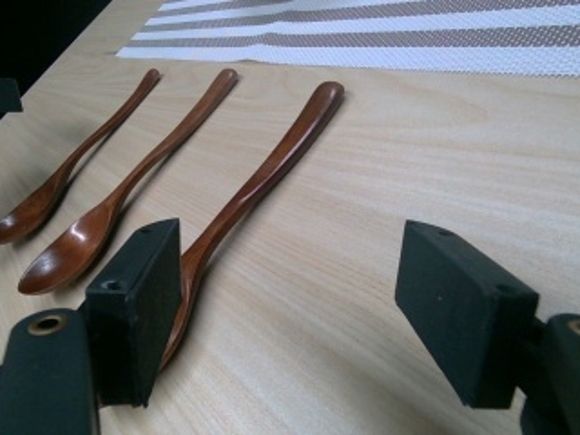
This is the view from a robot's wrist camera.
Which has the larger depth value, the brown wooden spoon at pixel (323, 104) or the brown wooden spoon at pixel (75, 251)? the brown wooden spoon at pixel (75, 251)
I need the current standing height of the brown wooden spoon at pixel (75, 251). about 0.7 inches
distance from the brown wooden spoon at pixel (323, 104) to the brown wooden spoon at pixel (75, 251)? about 6.1 inches
